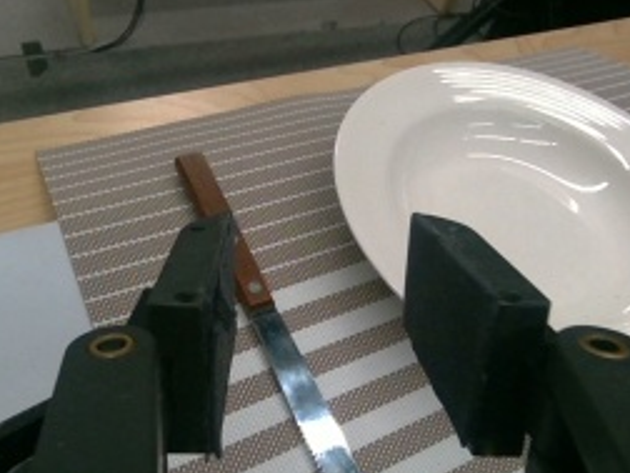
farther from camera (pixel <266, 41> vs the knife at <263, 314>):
Pixel <266, 41>.
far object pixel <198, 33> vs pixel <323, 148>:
Pixel <198, 33>.
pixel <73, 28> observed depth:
1.473 metres.
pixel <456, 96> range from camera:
0.325 metres.
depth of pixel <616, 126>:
0.333 metres.
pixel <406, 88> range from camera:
0.315 metres.
